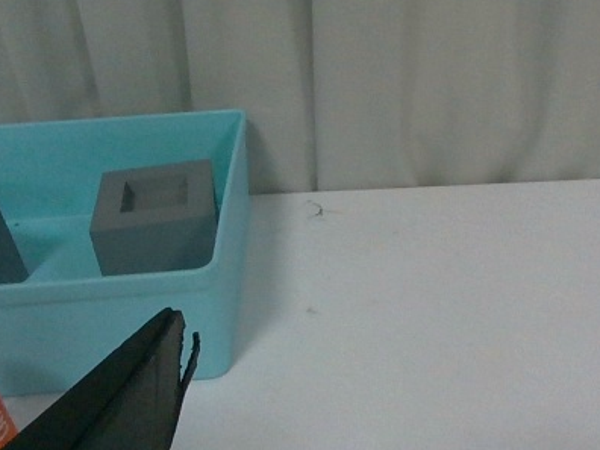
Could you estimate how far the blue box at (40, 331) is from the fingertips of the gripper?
About 0.345 m
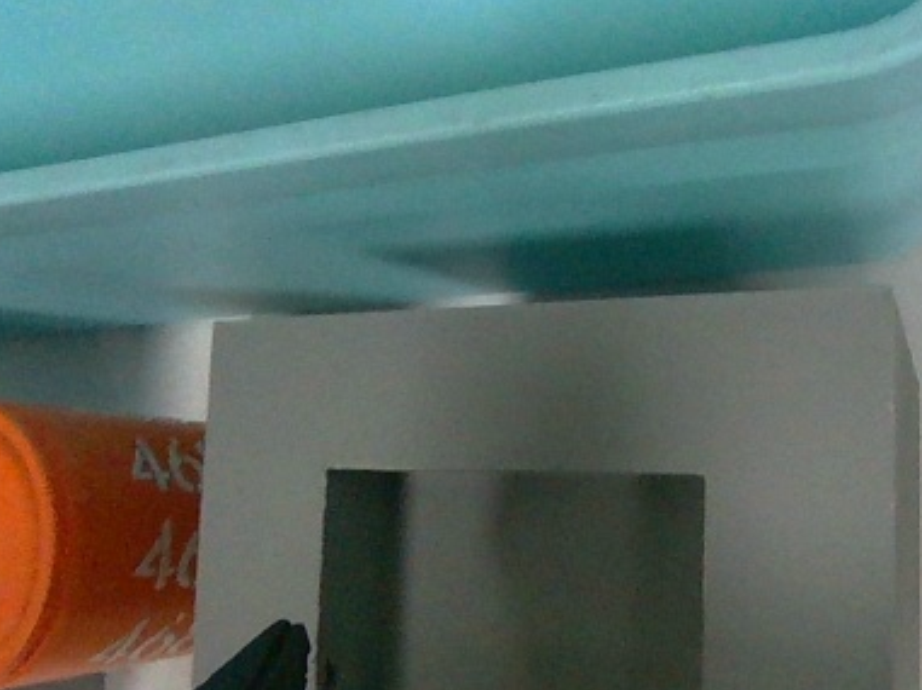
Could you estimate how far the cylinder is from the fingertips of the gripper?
About 0.102 m
